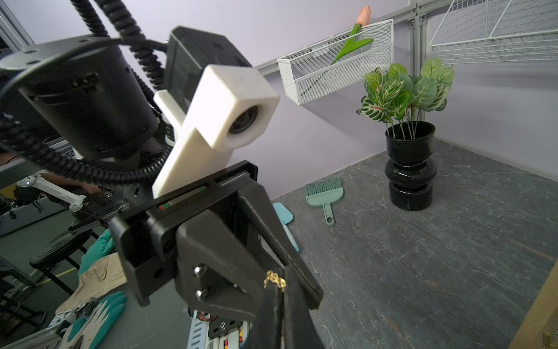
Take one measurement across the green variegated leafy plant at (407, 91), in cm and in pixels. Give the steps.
Actual size ~ 14.5 cm
Edges: (375, 69), (434, 110)
Size in pixels = sqrt((434 - 375)**2 + (110 - 69)**2) = 72 px
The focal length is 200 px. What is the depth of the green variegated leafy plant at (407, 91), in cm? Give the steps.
Depth = focal length * actual size / size in pixels = 200 * 14.5 / 72 = 40.3 cm
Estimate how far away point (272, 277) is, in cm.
9.2
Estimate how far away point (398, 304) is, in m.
0.334
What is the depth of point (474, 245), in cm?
36.8
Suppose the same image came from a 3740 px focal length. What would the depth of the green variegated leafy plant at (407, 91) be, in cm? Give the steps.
Depth = focal length * actual size / size in pixels = 3740 * 14.5 / 72 = 753.2 cm
